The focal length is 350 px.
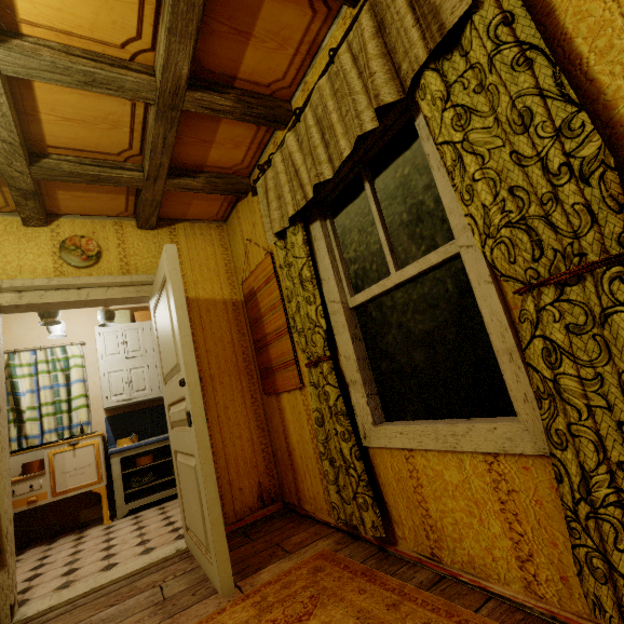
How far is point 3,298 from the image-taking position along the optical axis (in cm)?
257

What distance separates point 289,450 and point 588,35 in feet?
9.65

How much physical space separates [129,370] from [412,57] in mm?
4844

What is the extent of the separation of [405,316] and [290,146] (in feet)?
4.09

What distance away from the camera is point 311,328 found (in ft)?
7.27

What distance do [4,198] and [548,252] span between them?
352 cm

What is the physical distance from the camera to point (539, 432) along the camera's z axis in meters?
1.21

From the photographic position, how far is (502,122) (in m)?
1.13

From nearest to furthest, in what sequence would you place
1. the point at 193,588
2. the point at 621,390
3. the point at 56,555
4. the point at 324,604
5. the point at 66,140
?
the point at 621,390, the point at 324,604, the point at 193,588, the point at 66,140, the point at 56,555

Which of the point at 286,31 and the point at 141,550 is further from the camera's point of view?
the point at 141,550

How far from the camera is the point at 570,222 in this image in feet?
3.29

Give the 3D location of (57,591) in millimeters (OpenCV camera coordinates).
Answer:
(-1878, 2061, 2509)

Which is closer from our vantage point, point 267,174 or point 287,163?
point 287,163

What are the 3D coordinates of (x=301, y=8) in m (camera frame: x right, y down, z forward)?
(-0.06, -1.61, 1.83)

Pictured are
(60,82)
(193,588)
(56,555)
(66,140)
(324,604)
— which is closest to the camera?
(324,604)

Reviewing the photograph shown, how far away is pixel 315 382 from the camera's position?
7.56ft

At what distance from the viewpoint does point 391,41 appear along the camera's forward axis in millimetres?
1435

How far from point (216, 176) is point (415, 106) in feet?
6.26

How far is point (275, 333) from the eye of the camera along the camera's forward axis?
2.89 metres

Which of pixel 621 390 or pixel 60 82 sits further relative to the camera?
pixel 60 82

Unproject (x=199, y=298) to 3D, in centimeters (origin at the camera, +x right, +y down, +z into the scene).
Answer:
(-110, -13, 335)

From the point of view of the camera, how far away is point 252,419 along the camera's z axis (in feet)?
10.7

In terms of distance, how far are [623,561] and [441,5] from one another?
181 cm
